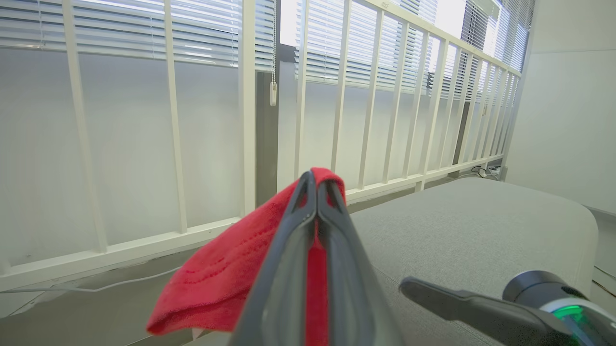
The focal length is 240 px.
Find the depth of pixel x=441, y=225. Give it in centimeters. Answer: 61.3 cm.
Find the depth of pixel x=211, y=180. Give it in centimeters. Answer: 92.9 cm.
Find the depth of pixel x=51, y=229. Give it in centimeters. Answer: 66.8 cm.
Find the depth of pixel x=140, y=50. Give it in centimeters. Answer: 60.8 cm.
